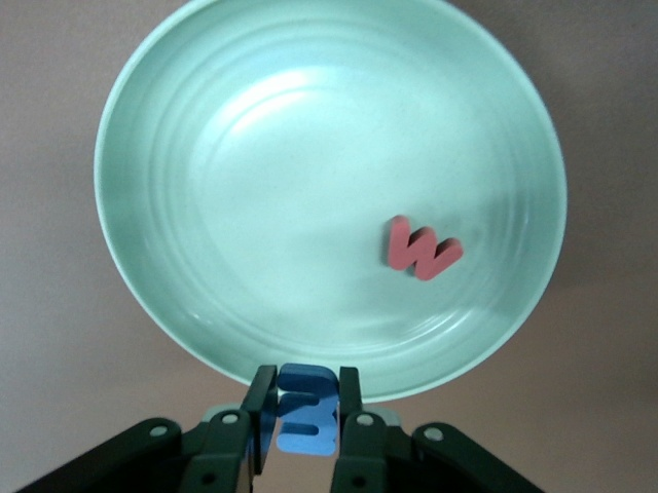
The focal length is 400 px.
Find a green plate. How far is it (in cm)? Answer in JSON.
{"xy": [175, 307], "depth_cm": 21.1}
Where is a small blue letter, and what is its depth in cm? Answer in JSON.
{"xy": [305, 409], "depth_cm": 14.9}
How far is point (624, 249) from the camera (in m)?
0.189
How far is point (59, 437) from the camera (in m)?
0.317
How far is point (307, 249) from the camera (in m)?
0.202
